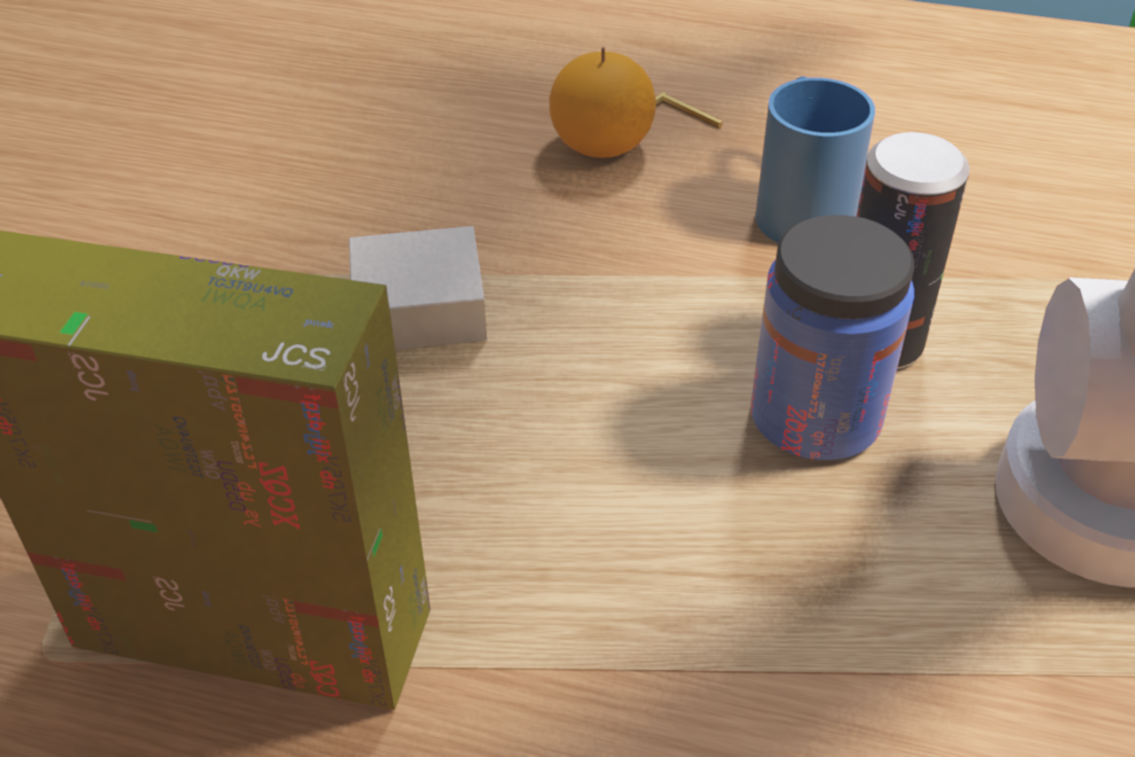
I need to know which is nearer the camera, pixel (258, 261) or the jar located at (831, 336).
The jar located at (831, 336)
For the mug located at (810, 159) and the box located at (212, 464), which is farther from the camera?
The mug
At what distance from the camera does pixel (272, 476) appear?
About 0.50 meters
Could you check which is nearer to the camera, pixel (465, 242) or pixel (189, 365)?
Pixel (189, 365)
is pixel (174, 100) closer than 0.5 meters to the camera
No
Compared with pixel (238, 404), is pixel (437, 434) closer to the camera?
No
